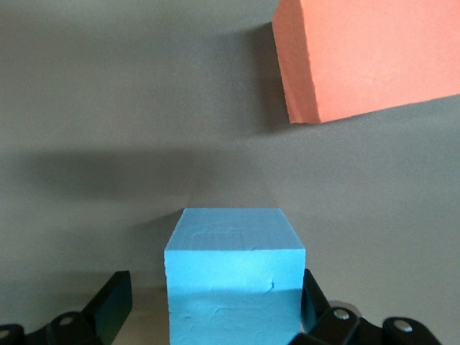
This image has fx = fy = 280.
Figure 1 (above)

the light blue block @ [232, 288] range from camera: 12 centimetres
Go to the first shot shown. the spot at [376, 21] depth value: 10 centimetres
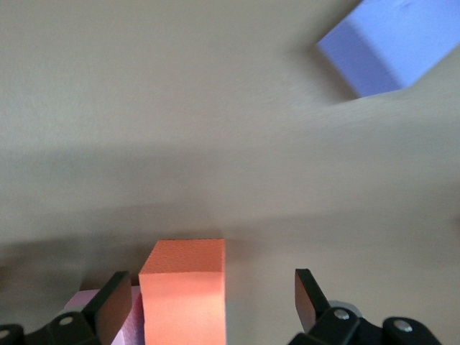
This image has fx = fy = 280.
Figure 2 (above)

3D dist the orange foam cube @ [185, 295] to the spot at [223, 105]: 15 centimetres
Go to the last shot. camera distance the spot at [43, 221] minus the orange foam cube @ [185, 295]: 5 centimetres
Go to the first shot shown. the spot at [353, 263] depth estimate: 18 centimetres
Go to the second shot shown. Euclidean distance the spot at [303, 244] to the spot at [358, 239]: 5 centimetres
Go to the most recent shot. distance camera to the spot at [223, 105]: 24 centimetres
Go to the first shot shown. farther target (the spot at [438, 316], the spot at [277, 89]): The spot at [438, 316]
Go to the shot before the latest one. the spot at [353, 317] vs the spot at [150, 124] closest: The spot at [353, 317]
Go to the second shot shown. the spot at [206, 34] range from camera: 23 centimetres
